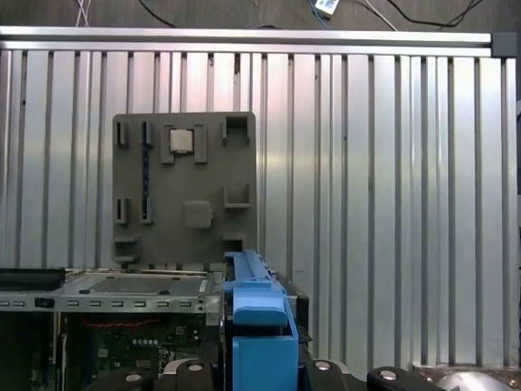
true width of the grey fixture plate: 21cm
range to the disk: 12cm
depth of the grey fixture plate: 52cm
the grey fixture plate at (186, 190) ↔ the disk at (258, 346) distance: 42cm
